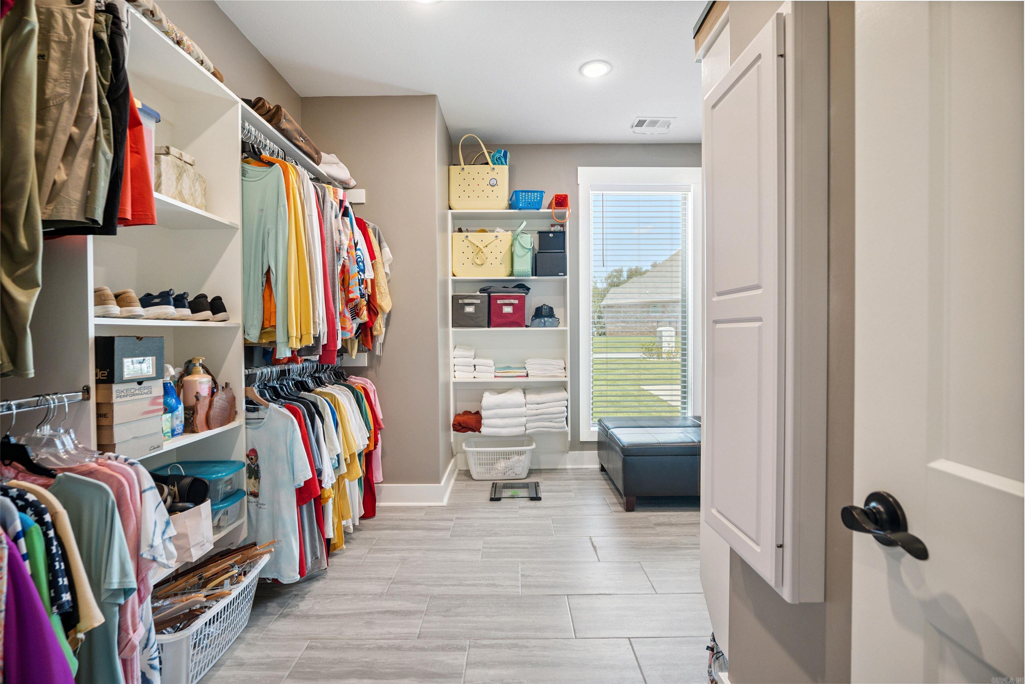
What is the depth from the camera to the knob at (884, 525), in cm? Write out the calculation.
Edges: (840, 513), (928, 553)
Actual span across the view ≈ 12.4 cm
Span in the image = √((928 − 840)² + (553 − 513)²) = 97 px
Focal length ≈ 460 px
Distance from the camera = focal length × actual span ÷ span in the image = 460 × 12.4 ÷ 97 = 58.8 cm
